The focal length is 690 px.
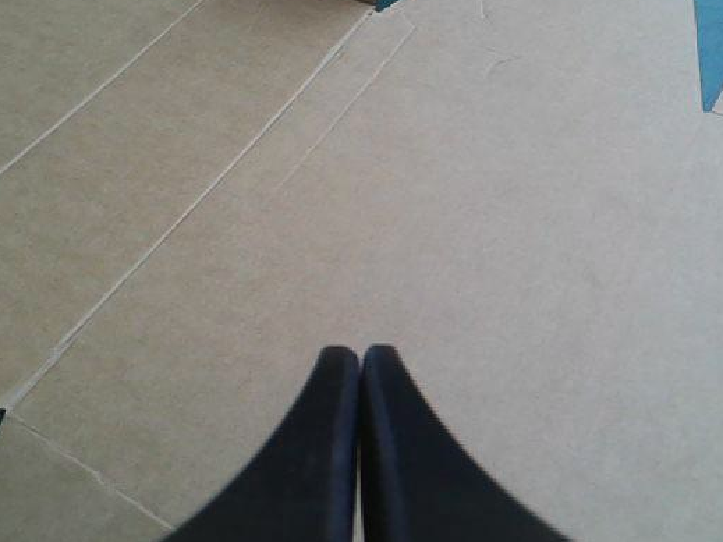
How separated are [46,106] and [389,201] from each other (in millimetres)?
191

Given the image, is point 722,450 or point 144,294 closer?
point 722,450

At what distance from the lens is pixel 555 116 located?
0.335 m

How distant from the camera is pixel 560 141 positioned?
1.070ft

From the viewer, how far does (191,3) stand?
1.309 ft

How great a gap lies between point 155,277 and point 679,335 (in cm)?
21.1

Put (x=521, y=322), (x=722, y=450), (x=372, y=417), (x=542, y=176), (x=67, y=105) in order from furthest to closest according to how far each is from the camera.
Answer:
(x=67, y=105), (x=542, y=176), (x=521, y=322), (x=722, y=450), (x=372, y=417)

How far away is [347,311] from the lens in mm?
281

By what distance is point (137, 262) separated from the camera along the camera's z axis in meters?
0.298

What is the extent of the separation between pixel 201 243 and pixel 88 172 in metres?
0.075

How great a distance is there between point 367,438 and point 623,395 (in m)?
0.187

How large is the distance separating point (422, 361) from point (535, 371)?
0.042 metres

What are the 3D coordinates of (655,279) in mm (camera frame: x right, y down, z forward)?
(119, 3, 284)

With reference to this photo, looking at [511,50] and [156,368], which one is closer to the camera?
[156,368]

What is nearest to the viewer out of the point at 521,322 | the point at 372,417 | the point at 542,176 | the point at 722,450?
the point at 372,417

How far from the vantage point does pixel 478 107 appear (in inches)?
13.40

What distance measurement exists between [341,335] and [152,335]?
0.076 metres

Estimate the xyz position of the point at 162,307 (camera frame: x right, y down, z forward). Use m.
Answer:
(-0.082, 0.015, 0.285)

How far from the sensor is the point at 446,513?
0.073 meters

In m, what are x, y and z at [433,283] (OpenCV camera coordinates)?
(0.030, 0.005, 0.287)

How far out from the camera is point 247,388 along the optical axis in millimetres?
265

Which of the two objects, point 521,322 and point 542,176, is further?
point 542,176

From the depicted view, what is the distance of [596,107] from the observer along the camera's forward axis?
337 millimetres
